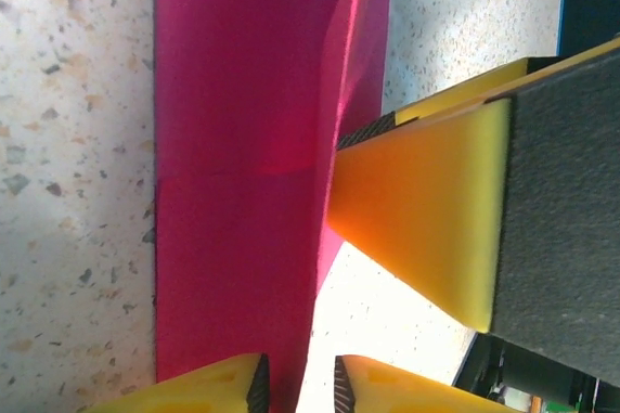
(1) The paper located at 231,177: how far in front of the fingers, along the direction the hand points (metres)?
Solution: The paper located at 231,177 is 0.019 m ahead.
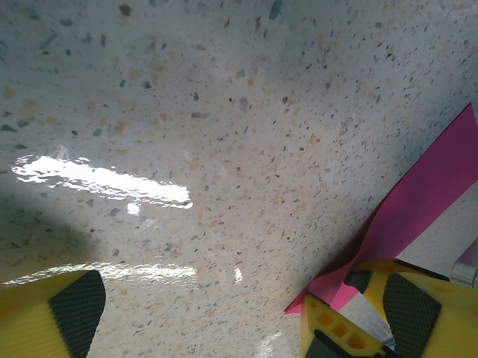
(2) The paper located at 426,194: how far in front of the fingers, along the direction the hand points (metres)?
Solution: The paper located at 426,194 is 0.132 m ahead.
